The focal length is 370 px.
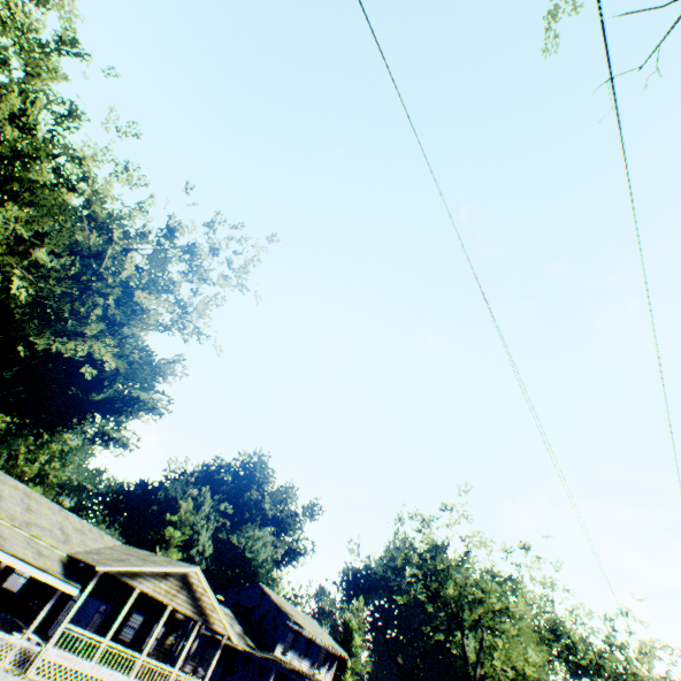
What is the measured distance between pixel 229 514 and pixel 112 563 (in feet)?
128

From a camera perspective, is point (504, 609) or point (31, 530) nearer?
point (31, 530)

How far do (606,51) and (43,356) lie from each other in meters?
54.1

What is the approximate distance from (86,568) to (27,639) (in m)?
3.84

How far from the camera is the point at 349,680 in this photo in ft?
192

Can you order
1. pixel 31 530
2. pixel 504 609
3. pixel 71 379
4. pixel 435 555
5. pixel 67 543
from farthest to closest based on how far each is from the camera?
pixel 71 379, pixel 435 555, pixel 504 609, pixel 67 543, pixel 31 530

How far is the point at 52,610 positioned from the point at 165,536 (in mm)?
25733

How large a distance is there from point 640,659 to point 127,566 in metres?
59.5

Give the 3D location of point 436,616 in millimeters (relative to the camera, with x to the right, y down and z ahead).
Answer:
(19613, 56692, 75897)

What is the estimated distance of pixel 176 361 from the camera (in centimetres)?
5672

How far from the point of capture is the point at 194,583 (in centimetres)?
2298

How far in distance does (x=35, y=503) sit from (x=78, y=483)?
6476cm

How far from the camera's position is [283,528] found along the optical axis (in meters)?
59.9

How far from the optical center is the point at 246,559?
4958cm

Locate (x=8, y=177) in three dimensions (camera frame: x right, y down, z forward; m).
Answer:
(-14.55, -7.11, 15.84)

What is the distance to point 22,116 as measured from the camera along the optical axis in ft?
44.1

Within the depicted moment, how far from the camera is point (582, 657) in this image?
2126 inches

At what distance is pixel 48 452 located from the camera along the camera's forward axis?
222 ft

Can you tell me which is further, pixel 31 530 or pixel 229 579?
pixel 229 579

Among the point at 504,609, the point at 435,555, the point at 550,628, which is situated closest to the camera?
the point at 504,609

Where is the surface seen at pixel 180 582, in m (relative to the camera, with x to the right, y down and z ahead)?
(-9.86, 14.83, 22.28)

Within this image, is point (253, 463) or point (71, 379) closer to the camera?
point (71, 379)

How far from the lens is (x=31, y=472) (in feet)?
209
